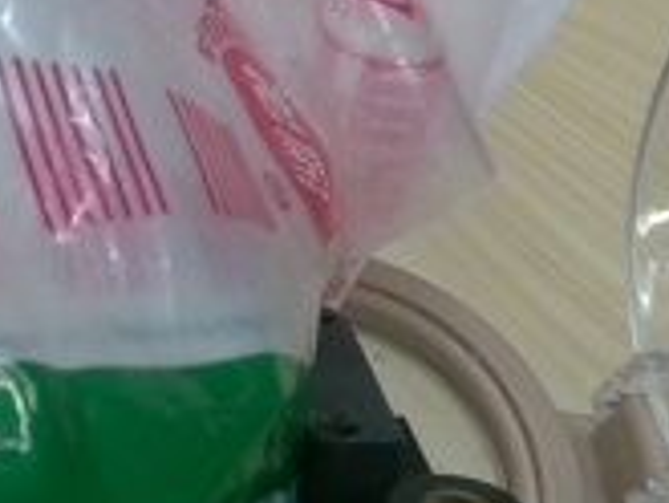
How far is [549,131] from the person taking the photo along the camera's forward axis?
308 mm

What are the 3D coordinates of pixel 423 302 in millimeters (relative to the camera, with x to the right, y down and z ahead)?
(13, 8, 140)

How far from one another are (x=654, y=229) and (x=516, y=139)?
0.18 meters

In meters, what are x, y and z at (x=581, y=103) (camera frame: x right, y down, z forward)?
(0.081, -0.049, 0.318)

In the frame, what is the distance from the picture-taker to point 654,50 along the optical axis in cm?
34.0

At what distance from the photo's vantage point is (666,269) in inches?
4.87

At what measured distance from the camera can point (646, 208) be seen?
0.409 feet

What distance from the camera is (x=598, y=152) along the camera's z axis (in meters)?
0.30

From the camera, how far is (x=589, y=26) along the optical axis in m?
0.34

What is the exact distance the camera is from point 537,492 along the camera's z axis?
0.413ft

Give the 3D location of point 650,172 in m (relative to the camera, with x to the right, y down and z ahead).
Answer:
(0.040, -0.010, 0.124)

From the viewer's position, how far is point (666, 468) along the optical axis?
4.68 inches

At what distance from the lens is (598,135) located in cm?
30.9
